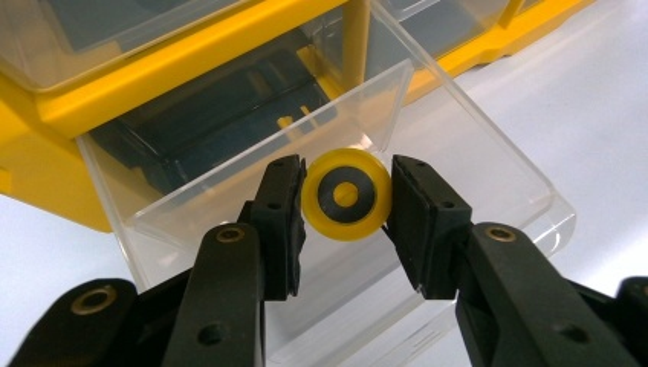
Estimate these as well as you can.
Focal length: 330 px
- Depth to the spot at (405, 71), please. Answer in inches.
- 4.9 inches
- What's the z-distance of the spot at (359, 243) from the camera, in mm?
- 196 millimetres
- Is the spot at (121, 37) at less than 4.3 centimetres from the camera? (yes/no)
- no
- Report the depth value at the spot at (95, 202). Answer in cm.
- 12.4 centimetres
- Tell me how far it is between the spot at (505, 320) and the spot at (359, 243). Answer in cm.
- 14.0 centimetres
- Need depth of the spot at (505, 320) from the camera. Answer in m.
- 0.056 metres
